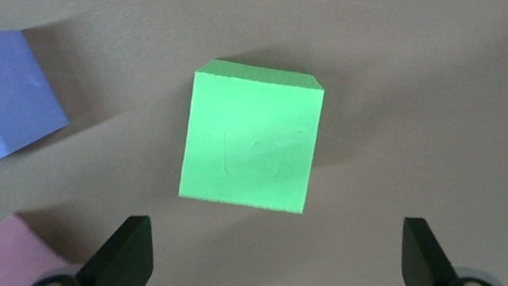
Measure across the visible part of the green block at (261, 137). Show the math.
Actual size ~ 5.9 cm
Edge pixels: (187, 126), (315, 145)
Size in pixels = sqrt((315 - 187)**2 + (145 - 126)**2) = 129 px
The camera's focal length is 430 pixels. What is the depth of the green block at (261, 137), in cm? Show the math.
Distance from the camera = focal length * actual size / size in pixels = 430 * 5.9 / 129 = 19.7 cm
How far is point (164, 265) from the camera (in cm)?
26.7
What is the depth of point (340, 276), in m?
0.28
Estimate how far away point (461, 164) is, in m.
0.27
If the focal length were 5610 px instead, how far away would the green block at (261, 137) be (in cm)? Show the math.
Distance from the camera = focal length * actual size / size in pixels = 5610 * 5.9 / 129 = 256.6 cm
